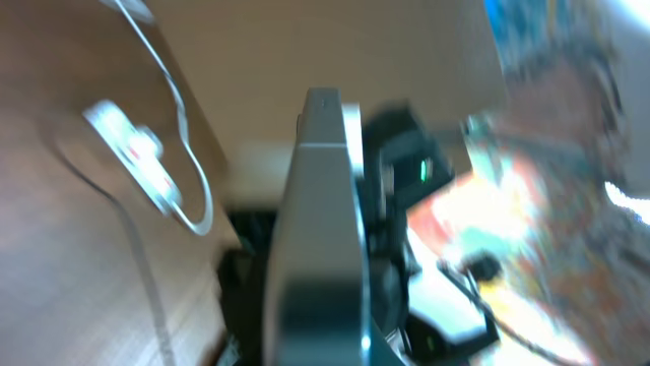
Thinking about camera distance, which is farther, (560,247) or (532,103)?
(560,247)

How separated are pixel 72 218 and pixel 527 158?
2653 millimetres

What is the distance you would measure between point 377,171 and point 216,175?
2.397ft

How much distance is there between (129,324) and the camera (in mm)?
466

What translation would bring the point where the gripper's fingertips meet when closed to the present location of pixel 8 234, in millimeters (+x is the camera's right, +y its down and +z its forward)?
(-355, 23, 270)

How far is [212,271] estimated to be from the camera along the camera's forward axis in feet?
2.291

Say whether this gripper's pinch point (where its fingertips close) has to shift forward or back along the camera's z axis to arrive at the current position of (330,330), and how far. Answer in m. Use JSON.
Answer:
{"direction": "back", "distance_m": 0.041}

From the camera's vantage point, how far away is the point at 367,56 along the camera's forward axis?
2.780ft

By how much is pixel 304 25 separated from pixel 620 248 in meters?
2.981

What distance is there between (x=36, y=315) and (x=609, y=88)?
9.629 ft

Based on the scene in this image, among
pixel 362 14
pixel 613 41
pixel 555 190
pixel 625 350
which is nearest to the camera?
pixel 362 14

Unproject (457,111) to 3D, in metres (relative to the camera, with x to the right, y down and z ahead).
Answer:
(0.356, -0.195, 0.885)

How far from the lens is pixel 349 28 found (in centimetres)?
82.8

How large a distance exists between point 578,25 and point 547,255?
1665mm

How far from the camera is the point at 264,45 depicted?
85.0 cm

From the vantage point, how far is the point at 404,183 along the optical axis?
22.1 cm

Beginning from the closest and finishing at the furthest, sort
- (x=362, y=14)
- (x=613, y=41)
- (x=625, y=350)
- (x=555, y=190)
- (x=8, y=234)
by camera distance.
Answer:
(x=8, y=234)
(x=362, y=14)
(x=613, y=41)
(x=555, y=190)
(x=625, y=350)

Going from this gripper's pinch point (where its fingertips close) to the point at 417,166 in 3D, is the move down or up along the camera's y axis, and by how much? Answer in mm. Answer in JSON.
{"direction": "up", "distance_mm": 45}

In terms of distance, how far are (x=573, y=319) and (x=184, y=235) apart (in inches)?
130.60

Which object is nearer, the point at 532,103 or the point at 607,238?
the point at 532,103

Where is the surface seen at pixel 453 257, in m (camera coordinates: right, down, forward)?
(1.044, 0.605, 2.680)

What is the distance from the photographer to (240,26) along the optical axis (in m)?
0.839

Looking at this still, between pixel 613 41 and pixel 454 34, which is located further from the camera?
pixel 613 41

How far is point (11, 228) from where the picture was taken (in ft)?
1.212

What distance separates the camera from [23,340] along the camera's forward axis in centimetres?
34.4

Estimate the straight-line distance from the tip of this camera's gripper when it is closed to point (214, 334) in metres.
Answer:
0.633

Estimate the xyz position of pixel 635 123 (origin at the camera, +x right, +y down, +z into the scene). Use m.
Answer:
(2.082, -0.404, 2.189)
